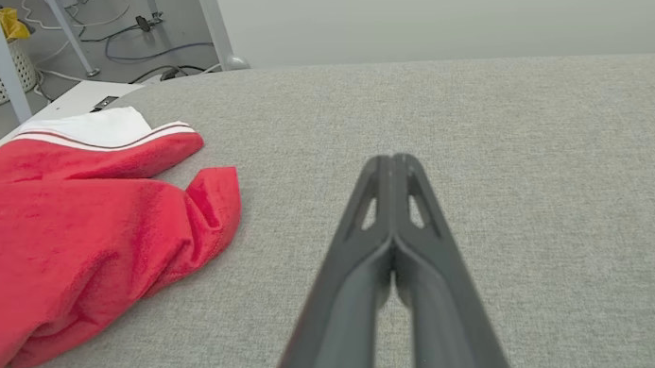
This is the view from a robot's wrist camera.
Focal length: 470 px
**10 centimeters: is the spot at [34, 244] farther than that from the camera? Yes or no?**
Yes

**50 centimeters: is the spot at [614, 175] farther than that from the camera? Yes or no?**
No

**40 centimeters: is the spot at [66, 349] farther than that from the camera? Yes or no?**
No

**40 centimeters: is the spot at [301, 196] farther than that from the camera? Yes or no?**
No

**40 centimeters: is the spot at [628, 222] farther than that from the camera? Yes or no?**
No

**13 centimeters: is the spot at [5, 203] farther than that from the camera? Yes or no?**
Yes

